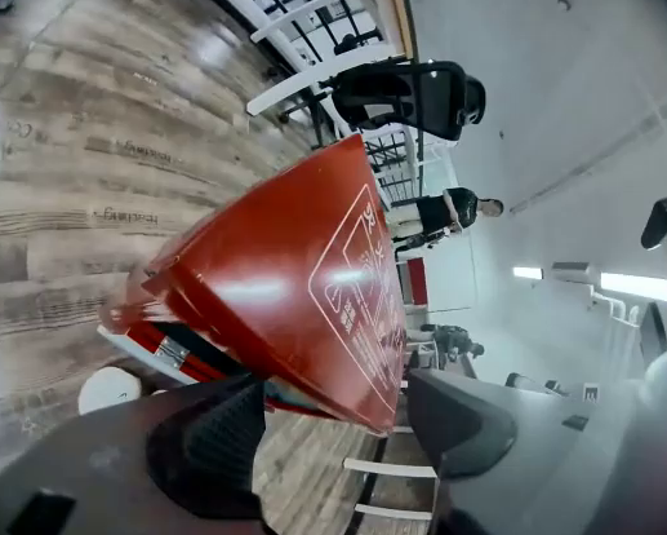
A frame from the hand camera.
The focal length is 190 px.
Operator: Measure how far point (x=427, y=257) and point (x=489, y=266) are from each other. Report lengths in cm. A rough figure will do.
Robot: 169 cm
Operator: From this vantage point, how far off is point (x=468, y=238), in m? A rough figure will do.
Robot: 4.48 m
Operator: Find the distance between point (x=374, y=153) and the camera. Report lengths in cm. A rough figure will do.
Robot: 267 cm
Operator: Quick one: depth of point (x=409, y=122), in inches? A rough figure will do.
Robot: 39 in
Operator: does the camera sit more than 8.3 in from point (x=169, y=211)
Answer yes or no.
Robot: yes
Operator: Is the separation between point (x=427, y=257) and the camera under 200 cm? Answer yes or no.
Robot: no
